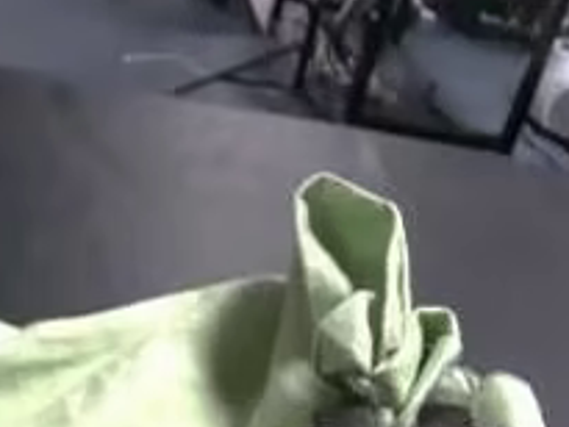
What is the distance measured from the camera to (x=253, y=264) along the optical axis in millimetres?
455

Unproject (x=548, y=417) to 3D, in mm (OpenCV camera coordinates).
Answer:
(121, 93, 408)

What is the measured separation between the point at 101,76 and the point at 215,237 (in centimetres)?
219.2

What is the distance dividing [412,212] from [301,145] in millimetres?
86

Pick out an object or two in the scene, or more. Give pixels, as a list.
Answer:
- crumpled peak (367,317)

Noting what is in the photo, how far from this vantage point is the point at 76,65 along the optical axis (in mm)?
2591

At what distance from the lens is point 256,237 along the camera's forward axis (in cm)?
47.9

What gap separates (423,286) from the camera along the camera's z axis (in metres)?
0.476

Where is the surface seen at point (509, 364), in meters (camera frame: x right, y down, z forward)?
(0.109, 0.073, 0.435)

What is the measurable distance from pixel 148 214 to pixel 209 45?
8.437 feet

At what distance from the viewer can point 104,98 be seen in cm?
57.2

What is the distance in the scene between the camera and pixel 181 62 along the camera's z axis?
9.199ft

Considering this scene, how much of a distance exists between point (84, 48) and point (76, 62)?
0.134m

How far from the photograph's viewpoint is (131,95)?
58.5 centimetres

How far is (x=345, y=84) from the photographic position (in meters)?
2.635
